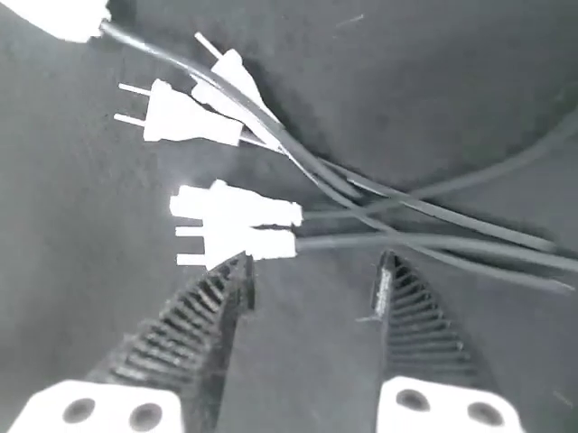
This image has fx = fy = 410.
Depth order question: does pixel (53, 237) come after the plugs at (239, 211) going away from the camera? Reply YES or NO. YES
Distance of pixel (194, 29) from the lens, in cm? about 16.3 cm
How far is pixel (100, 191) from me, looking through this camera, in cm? about 18.9 cm
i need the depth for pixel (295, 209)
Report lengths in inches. about 6.6 in
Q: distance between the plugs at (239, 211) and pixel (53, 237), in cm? about 9.9 cm
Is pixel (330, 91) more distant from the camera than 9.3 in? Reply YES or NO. NO
